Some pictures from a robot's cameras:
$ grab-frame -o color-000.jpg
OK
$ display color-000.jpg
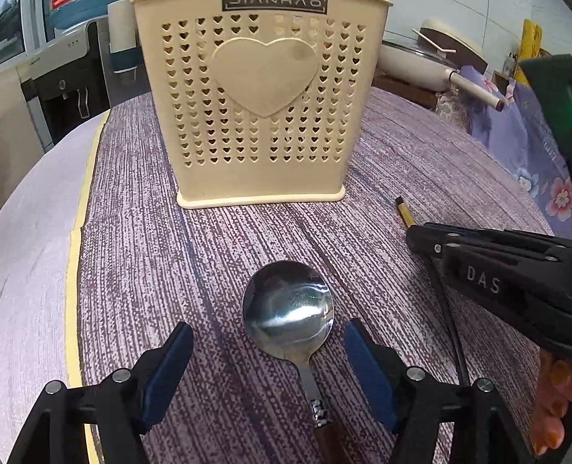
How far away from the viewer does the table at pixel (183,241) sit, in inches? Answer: 6.4 in.
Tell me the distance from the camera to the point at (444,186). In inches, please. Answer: 9.5 in.
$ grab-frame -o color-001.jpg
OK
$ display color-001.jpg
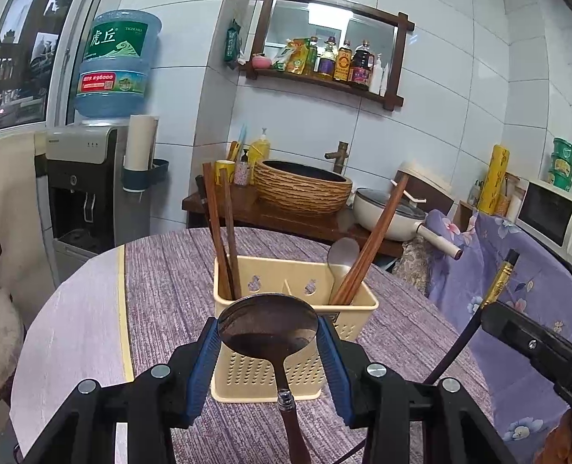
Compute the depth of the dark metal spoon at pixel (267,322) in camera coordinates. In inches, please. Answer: 4.3 in.
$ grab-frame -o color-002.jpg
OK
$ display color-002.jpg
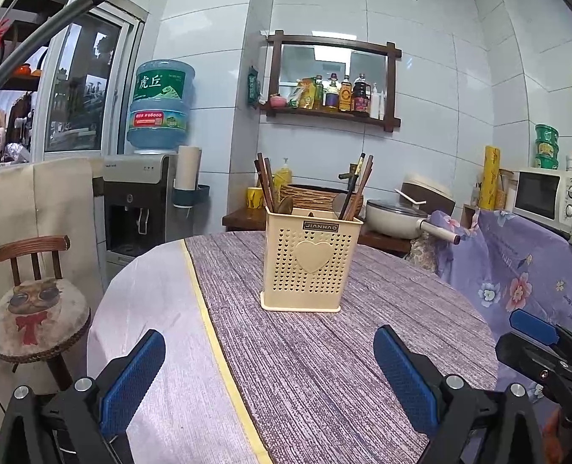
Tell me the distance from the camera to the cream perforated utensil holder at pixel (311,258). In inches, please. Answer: 14.9 in.
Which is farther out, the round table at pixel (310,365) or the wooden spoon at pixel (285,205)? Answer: The wooden spoon.
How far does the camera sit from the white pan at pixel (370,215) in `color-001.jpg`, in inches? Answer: 33.7 in.
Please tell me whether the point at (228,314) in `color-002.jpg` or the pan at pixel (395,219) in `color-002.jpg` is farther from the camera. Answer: The pan at pixel (395,219) in `color-002.jpg`.
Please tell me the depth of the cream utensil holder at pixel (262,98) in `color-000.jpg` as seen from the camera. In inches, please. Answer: 5.3 in.
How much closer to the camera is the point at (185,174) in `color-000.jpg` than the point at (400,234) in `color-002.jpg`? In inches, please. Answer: 32.1 in.
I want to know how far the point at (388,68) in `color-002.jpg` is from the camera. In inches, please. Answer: 46.8 in.
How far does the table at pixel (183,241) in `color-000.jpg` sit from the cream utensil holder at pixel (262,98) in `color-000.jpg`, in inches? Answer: 4.1 in.
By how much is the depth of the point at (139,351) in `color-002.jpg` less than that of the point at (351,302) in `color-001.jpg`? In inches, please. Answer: 6.7 in.
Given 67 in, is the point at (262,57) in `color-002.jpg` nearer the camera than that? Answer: Yes.
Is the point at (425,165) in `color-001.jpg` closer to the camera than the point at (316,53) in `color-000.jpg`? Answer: No.
